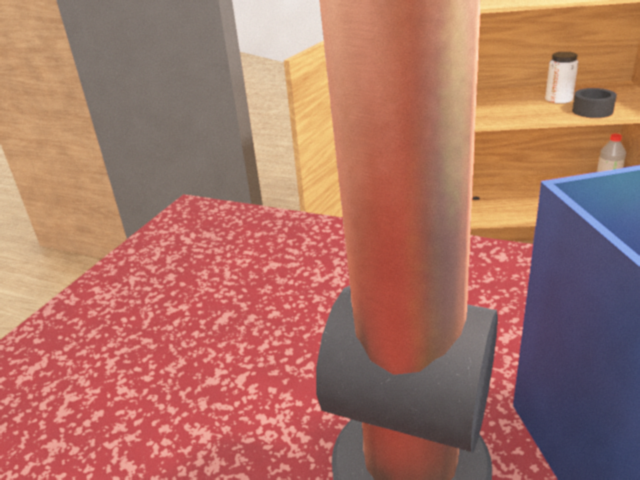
Not the pixel distance, the real one: how far is the spot at (551, 439) from the spot at (508, 350), in centimeters? No need to be exact. Leave out the unit.
Answer:
13
Check if the spot at (237, 403) is closer to camera than the spot at (450, 94).
Answer:
No.
please estimate depth for the spot at (67, 440)
Give it in centimeters. No need to be exact. Leave out the unit.
Answer:
53
